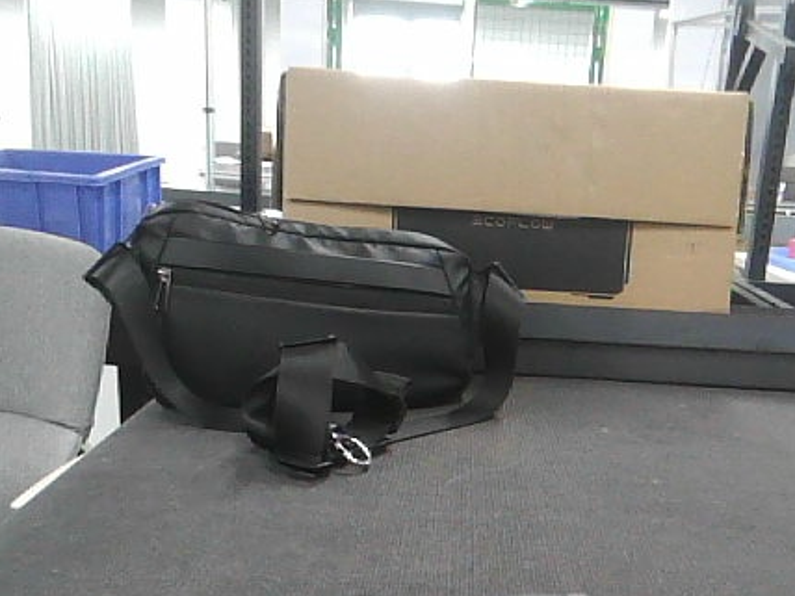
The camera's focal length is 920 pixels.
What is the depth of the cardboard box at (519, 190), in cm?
89.6
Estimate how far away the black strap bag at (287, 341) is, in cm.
74.6
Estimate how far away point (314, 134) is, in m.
0.876
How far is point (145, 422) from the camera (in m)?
0.736
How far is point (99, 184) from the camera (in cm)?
139.0
